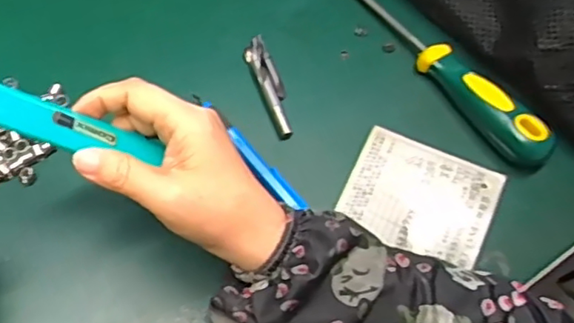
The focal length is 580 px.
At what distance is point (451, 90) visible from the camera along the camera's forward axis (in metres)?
0.453

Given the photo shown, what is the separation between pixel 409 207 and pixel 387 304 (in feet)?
0.374

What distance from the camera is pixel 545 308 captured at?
0.339m

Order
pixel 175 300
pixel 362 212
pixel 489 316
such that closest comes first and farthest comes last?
pixel 489 316 < pixel 175 300 < pixel 362 212

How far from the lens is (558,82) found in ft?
1.438

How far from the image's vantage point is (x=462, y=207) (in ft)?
1.373

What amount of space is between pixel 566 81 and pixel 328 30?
16.4cm

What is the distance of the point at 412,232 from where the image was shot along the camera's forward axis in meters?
0.406

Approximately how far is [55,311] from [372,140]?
0.246 meters

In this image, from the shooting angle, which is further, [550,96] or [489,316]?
[550,96]

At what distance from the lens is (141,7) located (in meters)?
0.468

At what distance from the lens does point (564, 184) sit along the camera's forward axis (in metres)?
0.435

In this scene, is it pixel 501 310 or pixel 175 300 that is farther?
pixel 175 300

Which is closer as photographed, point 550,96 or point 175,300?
point 175,300

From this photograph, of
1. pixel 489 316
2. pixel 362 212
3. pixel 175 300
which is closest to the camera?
pixel 489 316

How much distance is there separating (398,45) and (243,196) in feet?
0.752

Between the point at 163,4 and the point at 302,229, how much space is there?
26.4 centimetres

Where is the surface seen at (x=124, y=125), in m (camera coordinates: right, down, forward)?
(-0.091, -0.020, 0.309)

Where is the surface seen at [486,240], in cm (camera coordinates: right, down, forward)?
(12.3, 5.0, 40.9)

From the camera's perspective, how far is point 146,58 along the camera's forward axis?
0.448 m

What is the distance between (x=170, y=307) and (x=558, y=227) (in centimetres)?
25.7

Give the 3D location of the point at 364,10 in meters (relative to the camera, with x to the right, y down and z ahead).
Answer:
(0.058, -0.122, 0.483)

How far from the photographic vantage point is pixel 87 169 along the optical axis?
27.5 cm
